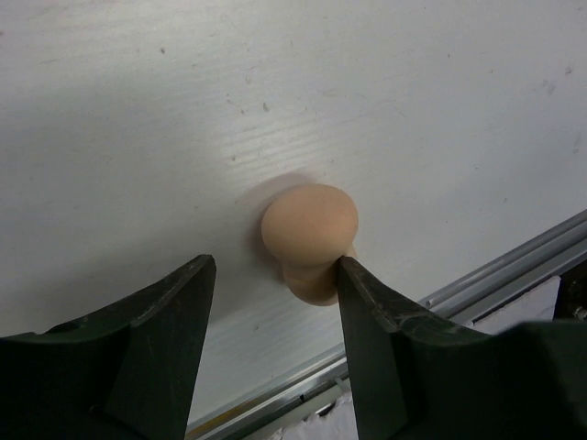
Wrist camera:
the tan egg-shaped sponge maximum length:
5.2 cm
estimated depth of the tan egg-shaped sponge:
13.3 cm
the tan egg-shaped sponge width, estimated:
3.6 cm
